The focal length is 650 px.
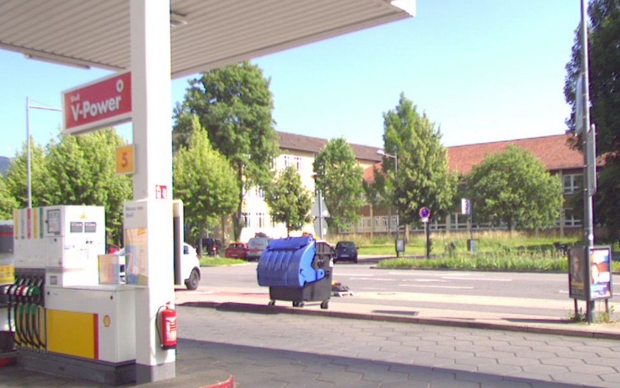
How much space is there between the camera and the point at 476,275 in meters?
26.8

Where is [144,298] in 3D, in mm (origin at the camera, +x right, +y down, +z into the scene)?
(-1689, 1053, 6757)

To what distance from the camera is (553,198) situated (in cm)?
5613

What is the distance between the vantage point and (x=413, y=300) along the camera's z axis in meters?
17.1

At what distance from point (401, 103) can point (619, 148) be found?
1068 inches

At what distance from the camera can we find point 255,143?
69.8 meters

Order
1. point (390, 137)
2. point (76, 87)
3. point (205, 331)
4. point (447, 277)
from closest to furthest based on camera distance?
1. point (76, 87)
2. point (205, 331)
3. point (447, 277)
4. point (390, 137)

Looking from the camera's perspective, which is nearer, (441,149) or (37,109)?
(37,109)

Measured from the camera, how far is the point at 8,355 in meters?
8.83

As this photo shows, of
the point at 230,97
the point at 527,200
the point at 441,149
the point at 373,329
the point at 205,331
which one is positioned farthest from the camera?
the point at 230,97

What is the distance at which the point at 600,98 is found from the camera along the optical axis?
3607cm

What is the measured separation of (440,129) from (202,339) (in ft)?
102

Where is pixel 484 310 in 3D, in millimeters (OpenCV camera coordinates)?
(3900, 2516, 14061)

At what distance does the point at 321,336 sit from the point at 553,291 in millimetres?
12364

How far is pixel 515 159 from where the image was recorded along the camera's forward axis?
2237 inches

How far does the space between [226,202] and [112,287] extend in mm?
32962

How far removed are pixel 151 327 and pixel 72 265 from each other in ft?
5.55

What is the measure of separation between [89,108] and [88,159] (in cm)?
2958

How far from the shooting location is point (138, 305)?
687cm

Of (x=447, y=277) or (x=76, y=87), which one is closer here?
(x=76, y=87)

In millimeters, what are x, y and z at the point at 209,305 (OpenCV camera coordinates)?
(-2207, 2428, 14547)

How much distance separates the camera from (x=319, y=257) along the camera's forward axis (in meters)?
13.3

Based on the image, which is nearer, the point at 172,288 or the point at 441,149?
the point at 172,288
